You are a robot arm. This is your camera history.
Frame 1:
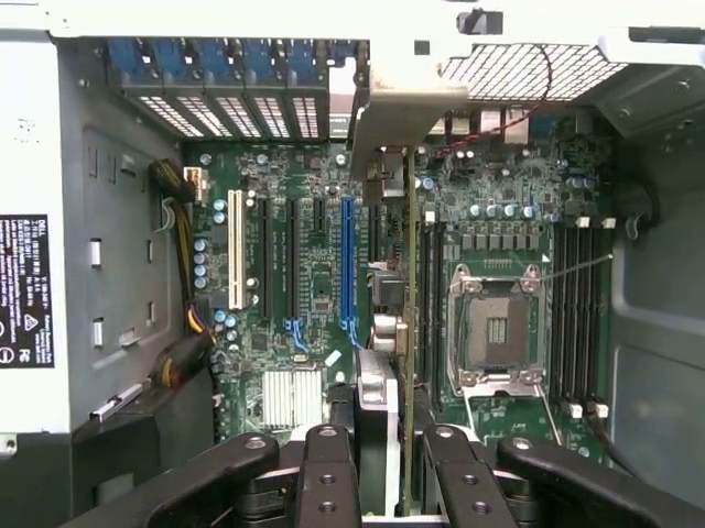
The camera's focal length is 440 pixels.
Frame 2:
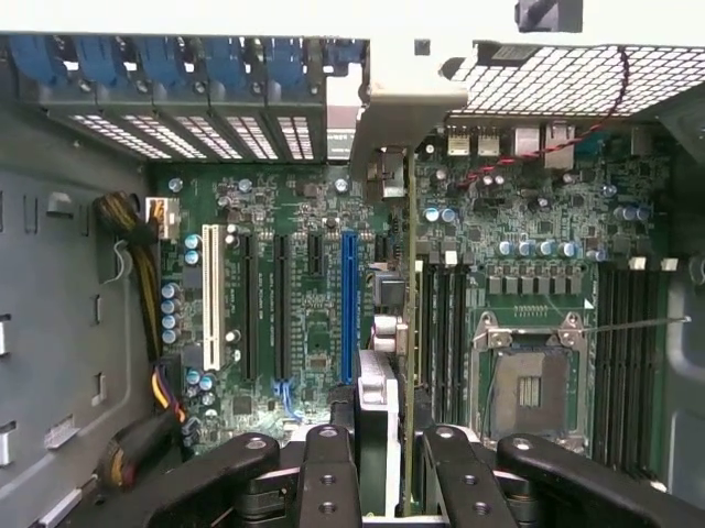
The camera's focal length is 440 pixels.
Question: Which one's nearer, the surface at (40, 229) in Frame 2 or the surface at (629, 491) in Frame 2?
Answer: surface at (629, 491) in Frame 2

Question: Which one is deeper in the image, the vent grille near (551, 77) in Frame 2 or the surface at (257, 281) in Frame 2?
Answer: surface at (257, 281) in Frame 2

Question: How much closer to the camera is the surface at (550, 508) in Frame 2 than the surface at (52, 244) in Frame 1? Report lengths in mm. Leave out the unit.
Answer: 85

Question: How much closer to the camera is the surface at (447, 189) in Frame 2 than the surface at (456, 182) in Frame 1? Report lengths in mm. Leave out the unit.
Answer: 61

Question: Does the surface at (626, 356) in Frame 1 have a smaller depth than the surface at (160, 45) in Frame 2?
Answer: no

